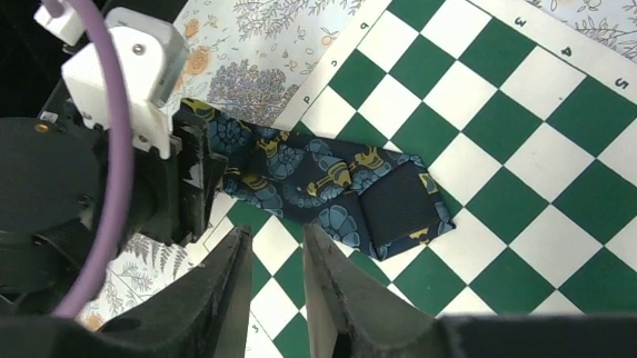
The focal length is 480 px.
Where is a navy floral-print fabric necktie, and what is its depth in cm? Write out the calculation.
Location: (358, 188)
Edges: (303, 223), (324, 139)
Size in the image = √((324 - 303)² + (223 - 139)²) = 87 px
Actual size ≈ 7.0 cm
Depth = focal length · actual size / size in the image = 480 · 7.0 / 87 = 38.6 cm
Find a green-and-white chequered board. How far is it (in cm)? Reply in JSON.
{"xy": [587, 162], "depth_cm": 29.0}
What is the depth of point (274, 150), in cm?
40.5
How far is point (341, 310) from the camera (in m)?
0.082
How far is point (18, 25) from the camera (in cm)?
58.0
